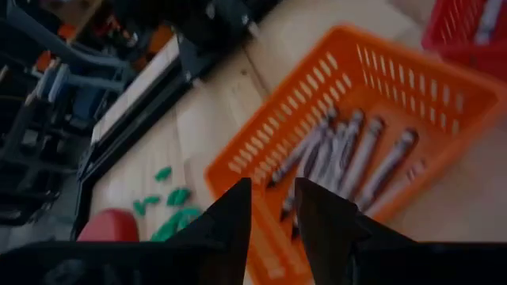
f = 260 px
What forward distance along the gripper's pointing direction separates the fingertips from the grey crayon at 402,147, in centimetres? 6.1 centimetres
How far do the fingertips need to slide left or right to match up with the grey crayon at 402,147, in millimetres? Right 86 millimetres
